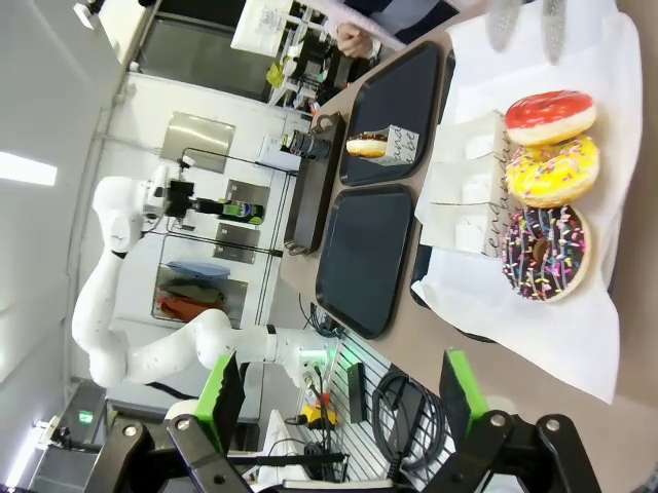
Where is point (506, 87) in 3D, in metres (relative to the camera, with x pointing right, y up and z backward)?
(0.216, 0.203, -0.389)

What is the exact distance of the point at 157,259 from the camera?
157.29 inches

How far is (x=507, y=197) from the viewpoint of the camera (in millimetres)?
336

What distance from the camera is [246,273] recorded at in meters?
4.323

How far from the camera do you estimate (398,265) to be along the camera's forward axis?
0.572m

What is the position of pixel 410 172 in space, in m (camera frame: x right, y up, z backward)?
(0.133, 0.135, -0.595)

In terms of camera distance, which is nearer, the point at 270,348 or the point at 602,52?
the point at 602,52

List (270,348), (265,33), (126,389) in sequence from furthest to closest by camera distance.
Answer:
(126,389), (265,33), (270,348)

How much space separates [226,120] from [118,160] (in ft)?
4.389

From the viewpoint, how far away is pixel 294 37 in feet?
8.397

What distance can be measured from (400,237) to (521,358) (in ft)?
0.968

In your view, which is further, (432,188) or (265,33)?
(265,33)

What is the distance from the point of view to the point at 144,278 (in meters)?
3.983

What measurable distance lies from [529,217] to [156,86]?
14.480 ft

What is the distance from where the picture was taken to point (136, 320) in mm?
4021

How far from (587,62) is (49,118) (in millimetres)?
3606

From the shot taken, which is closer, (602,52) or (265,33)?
(602,52)

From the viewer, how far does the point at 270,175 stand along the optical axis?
13.888 ft

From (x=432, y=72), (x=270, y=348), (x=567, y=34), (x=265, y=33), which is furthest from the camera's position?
(x=265, y=33)

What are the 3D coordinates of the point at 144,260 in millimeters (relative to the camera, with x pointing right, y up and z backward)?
(-2145, -76, -3951)

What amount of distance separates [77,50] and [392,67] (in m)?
3.354

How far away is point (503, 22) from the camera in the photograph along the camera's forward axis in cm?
37.7

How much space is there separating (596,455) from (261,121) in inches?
169.70
